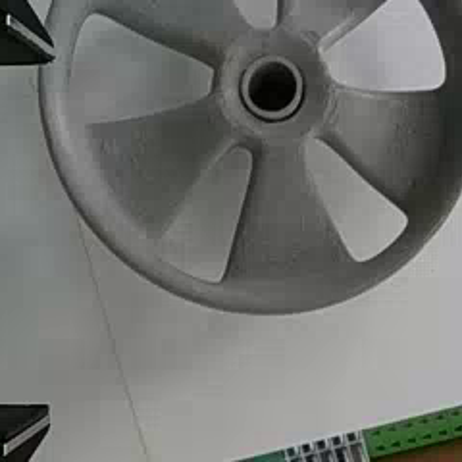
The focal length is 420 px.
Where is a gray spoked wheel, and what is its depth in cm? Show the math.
Location: (133, 162)
Endpoints: (261, 31), (261, 312)
Span in pixels = 312 - 31 = 281 px
Actual span: about 17.6 cm
Depth = focal length * actual span / span in pixels = 420 * 17.6 / 281 = 26.3 cm
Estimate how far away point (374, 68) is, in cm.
36.8
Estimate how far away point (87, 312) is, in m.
0.386
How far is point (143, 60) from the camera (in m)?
0.373
